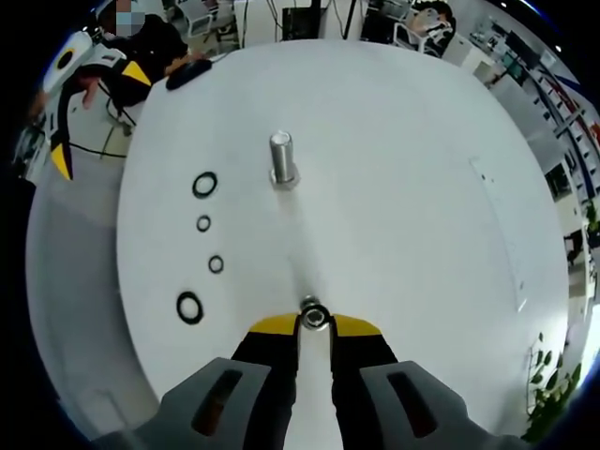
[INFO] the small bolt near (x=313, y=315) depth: 11.8 cm
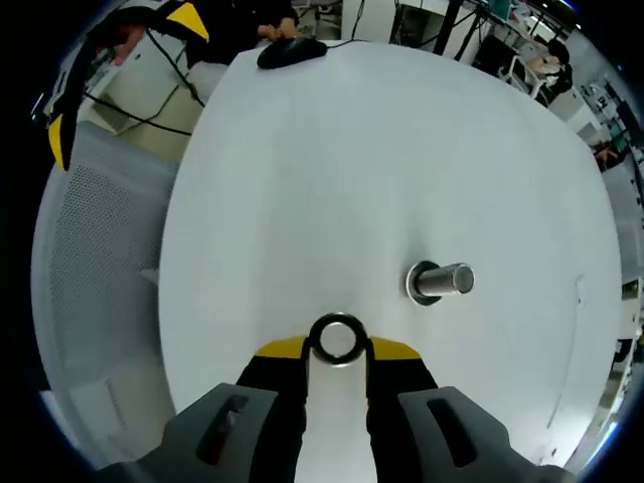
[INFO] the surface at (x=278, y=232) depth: 17.5 cm
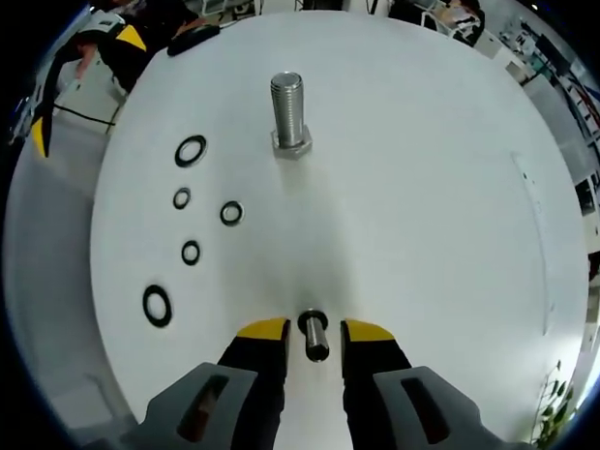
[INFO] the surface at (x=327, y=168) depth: 15.2 cm
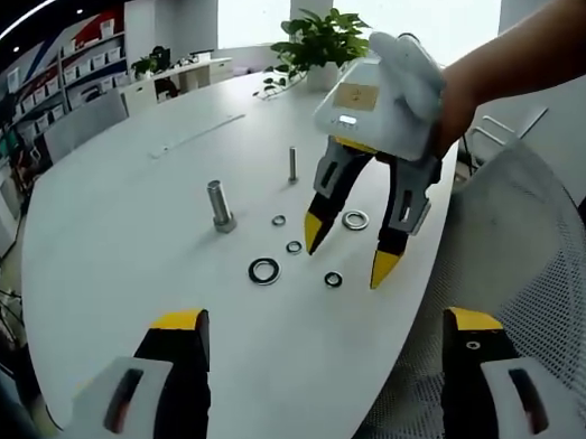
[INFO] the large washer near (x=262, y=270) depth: 24.9 cm
